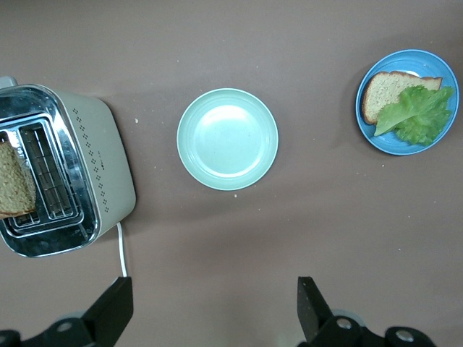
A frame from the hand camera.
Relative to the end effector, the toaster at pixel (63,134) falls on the left.
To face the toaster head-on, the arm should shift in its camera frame up.
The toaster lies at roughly 39.2 centimetres from the camera.
